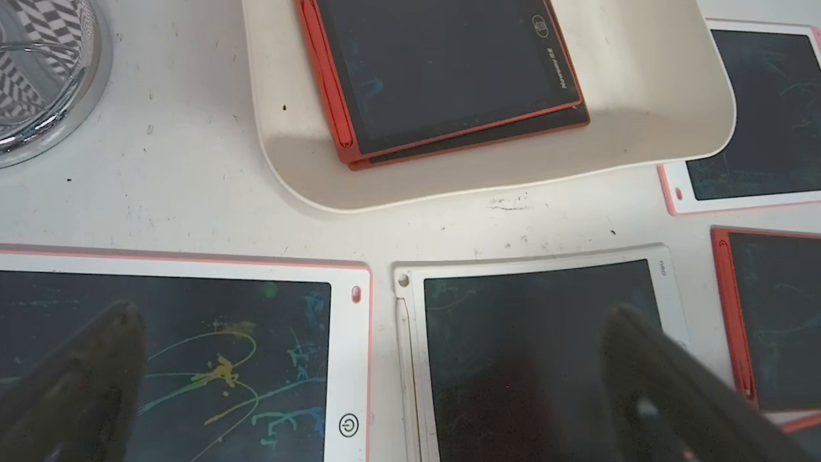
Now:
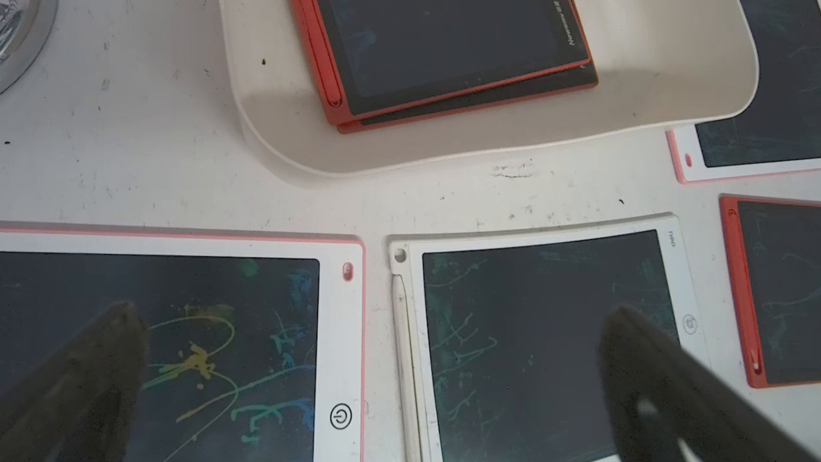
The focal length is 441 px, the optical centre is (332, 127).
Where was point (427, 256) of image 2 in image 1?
[428, 281]
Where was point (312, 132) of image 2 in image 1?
[325, 169]
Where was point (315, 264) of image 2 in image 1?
[327, 287]
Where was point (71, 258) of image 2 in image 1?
[120, 279]
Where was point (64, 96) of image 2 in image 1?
[115, 140]
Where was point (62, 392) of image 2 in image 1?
on the gripper
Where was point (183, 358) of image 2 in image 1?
[211, 368]
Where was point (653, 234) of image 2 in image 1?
[644, 263]
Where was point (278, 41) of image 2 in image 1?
[296, 89]
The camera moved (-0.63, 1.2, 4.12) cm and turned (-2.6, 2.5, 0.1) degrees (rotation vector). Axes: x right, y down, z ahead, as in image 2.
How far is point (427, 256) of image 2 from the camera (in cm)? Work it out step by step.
Match in image 1: (428, 281)
Lens distortion: small, but non-square pixels can throw off triangulation
Estimated depth ~ 30.2 cm
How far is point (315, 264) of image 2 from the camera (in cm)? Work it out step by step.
Match in image 1: (327, 287)
Lens distortion: small, but non-square pixels can throw off triangulation
Estimated depth ~ 28.3 cm
